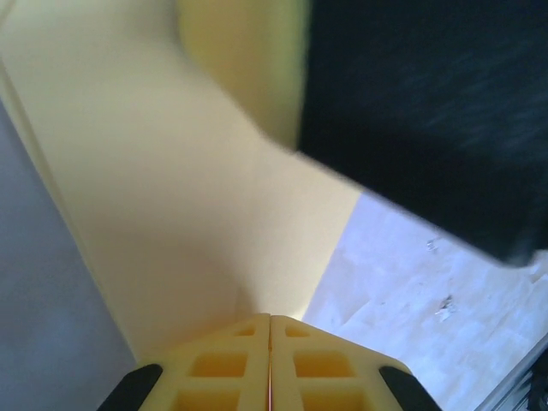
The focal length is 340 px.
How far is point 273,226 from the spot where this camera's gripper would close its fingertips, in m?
0.029

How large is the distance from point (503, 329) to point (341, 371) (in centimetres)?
18.8

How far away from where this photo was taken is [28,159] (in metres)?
0.061

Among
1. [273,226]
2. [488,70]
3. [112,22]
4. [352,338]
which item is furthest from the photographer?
[352,338]

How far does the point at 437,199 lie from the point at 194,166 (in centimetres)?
5.3

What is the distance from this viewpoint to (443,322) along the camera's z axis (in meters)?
0.161

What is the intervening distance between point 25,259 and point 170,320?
0.035 metres

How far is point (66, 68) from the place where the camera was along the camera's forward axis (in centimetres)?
6.1

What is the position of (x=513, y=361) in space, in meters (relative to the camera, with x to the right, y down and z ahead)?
(0.167, 0.105, 0.227)

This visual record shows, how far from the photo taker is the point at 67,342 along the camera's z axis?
73 millimetres

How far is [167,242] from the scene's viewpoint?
7.9cm

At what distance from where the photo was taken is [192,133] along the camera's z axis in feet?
0.248

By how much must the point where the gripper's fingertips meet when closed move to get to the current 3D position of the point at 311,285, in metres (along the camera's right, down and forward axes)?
(0.013, -0.010, 0.014)

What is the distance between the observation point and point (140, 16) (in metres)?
0.065

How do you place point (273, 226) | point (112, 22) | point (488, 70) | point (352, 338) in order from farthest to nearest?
point (352, 338)
point (273, 226)
point (112, 22)
point (488, 70)

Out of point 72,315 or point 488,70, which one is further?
point 72,315

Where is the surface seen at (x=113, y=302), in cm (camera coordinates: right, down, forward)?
(-3.5, 2.1, 7.6)

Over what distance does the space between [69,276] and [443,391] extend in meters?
0.196

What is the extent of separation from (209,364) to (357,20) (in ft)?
0.225

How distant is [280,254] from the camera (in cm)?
9.8

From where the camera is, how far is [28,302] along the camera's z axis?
67 mm

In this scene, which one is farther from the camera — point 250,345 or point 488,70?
point 250,345

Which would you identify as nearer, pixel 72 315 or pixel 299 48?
pixel 299 48

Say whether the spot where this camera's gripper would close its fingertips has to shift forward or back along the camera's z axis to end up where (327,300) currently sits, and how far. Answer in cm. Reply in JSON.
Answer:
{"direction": "forward", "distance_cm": 2.0}

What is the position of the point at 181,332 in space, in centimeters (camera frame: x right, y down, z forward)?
(-2.3, 3.2, 8.7)

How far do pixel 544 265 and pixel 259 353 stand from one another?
22.5cm

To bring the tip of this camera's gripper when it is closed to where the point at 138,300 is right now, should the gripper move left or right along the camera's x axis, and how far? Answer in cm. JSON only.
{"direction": "left", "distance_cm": 3.2}
